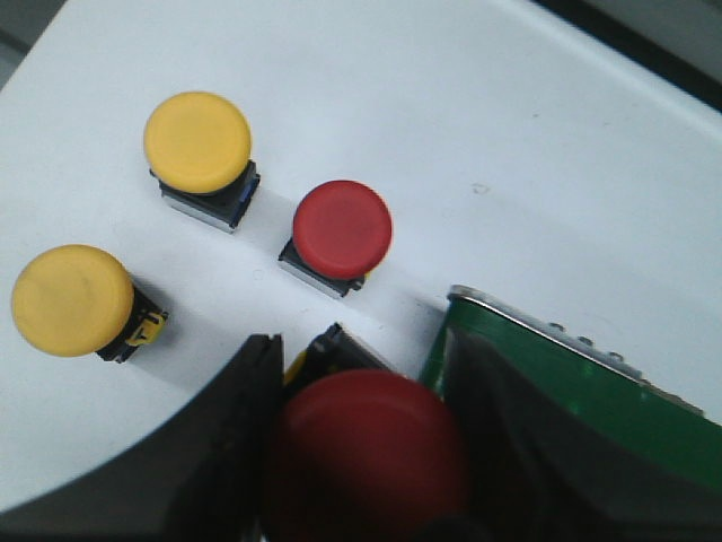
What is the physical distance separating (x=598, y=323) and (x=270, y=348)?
9.31 inches

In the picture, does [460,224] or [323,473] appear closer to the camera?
[323,473]

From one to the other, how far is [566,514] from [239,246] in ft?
0.75

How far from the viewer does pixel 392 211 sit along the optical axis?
29.3 cm

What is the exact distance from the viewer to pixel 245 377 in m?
0.10

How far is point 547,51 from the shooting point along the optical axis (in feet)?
1.07

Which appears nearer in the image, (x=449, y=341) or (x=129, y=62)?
(x=449, y=341)

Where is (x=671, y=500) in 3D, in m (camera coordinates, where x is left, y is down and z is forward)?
(-0.036, 0.030, 0.065)

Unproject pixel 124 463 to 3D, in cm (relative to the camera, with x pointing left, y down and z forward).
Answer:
(3.1, 2.9, 7.3)

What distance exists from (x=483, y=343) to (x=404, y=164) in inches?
7.52

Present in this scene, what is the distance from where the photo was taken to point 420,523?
0.309ft

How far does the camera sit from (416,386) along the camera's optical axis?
4.24 inches

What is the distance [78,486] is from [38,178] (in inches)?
9.35

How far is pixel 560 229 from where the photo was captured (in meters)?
0.31

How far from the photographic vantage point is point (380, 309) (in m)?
0.28

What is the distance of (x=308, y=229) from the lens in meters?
0.21
